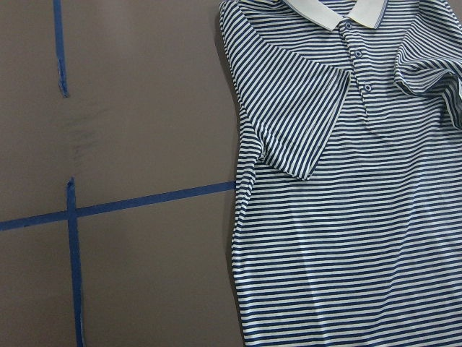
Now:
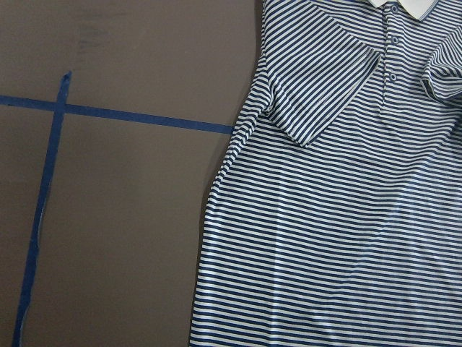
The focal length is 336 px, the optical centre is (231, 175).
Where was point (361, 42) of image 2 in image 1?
[327, 65]
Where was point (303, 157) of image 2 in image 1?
[308, 189]
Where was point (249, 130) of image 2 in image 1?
[250, 181]
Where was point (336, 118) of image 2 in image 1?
[327, 142]
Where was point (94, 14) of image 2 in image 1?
[79, 118]
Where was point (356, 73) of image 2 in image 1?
[332, 95]
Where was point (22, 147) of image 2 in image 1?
[47, 261]
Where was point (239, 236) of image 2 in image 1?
[271, 284]
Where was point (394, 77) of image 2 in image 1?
[369, 88]
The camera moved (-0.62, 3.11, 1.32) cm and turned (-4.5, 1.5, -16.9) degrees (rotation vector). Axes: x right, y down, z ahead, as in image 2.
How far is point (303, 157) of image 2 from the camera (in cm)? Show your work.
Match in image 1: (308, 189)
Lens distortion: small
With the camera's turn undone = (308, 189) rotated by (4.5, -1.5, 16.9) degrees = (295, 183)
Shift in y = 183 − 157 = 26 px
Pixels from centre = 183 − 175 = 8 px
Depth = (focal length × move down − pixels from centre × move ahead) / shift = (336 × 3.11 − 8 × 1.32) / 26 = (1044.96 − 10.56) / 26 = 1034.4 / 26 = 39.8 cm
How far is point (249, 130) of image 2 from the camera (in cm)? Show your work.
Match in image 1: (250, 181)
Lens distortion: small
With the camera's turn undone = (250, 181) rotated by (4.5, -1.5, 16.9) degrees = (243, 159)
Shift in y = 159 − 130 = 29 px
Pixels from centre = 159 − 175 = -16 px
Depth = (focal length × move down − pixels from centre × move ahead) / shift = (336 × 3.11 − (-16) × 1.32) / 29 = (1044.96 − (-21.12)) / 29 = 1066.08 / 29 = 36.8 cm
